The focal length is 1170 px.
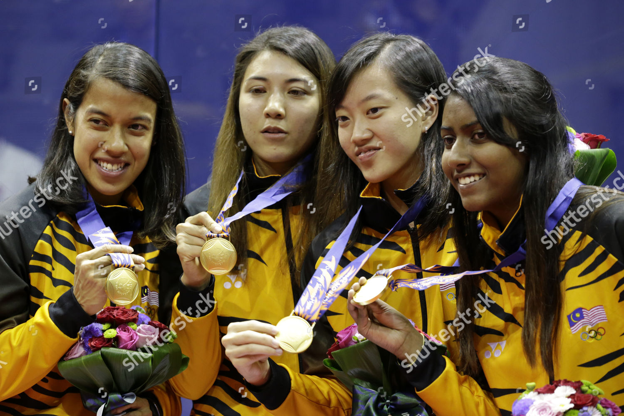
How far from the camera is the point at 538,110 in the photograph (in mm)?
3604

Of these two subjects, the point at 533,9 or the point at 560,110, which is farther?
the point at 533,9

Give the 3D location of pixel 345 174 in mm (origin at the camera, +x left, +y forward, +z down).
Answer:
(-134, 4684, -135)

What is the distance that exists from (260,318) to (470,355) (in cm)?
106

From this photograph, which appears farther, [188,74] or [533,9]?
[188,74]

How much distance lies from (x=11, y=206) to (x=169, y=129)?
3.25ft

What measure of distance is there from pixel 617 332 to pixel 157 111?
255 cm

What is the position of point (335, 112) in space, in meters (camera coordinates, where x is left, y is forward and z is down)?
(-0.09, 4.53, -0.37)

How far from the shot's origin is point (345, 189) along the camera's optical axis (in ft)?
15.3

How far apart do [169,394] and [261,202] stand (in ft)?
2.88

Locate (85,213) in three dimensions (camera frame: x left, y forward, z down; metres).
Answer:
(0.91, 4.71, 0.02)

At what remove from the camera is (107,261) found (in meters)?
4.11

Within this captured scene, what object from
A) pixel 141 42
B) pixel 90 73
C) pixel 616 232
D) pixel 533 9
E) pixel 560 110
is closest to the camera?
pixel 616 232

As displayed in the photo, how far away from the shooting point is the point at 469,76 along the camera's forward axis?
12.3 ft

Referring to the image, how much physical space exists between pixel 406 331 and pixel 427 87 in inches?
44.5

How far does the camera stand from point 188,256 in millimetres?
4316

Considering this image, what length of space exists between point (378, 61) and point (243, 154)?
108cm

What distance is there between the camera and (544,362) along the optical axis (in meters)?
3.39

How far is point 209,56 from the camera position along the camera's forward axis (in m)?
7.07

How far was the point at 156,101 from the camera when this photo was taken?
16.7 ft

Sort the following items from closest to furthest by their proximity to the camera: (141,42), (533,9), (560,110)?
(560,110) < (533,9) < (141,42)

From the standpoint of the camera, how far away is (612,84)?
5.71 metres
